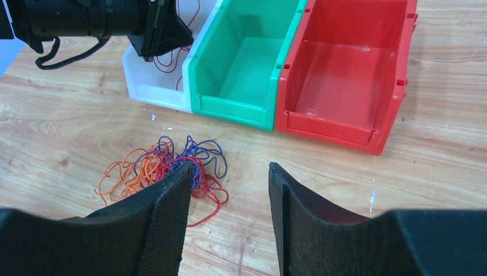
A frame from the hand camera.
- lateral delta fingertips to the glossy red bin at (344, 80)
(Unit: mm) Digits only. Positive means right.
= 146
- Along the tool's pointing axis, how far past the tip is the green bin at (235, 65)? (Unit: mm) Digits only.
= 263
- Along the gripper's axis, how far is the glossy red bin at (344, 80) ahead of the jaws? (Unit: mm) Digits only.
= 194
